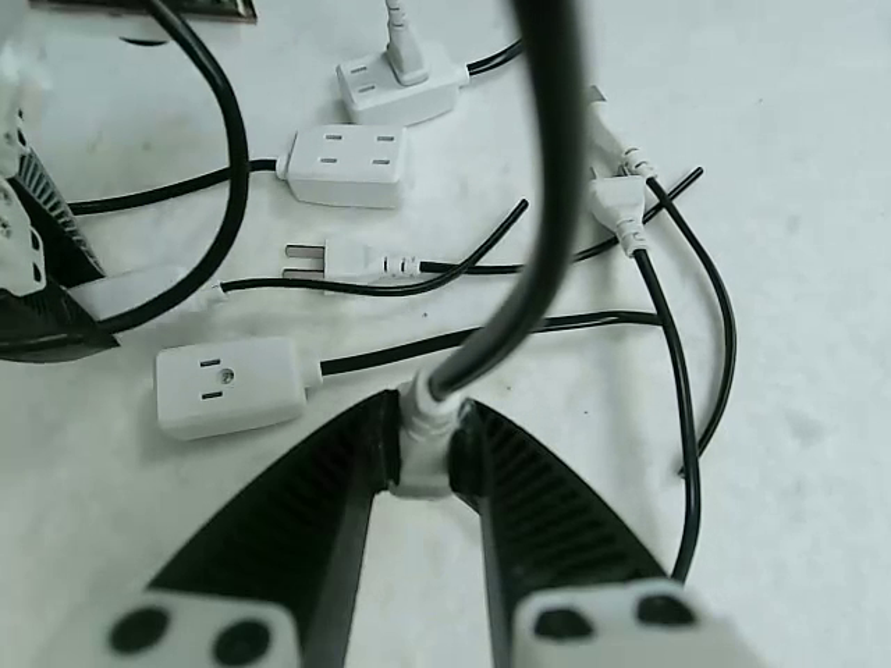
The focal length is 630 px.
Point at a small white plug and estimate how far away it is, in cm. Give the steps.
Pixel: (620, 195)
Opposite edges: (594, 218), (642, 216)
Size in pixels = sqrt((642 - 594)^2 + (218 - 216)^2) = 48 px
Real size: about 1.8 cm
Distance = focal length * real size / size in pixels = 630 * 1.8 / 48 = 23.6 cm
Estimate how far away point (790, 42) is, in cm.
29.4
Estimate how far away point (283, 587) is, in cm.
8.2
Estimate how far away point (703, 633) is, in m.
0.073
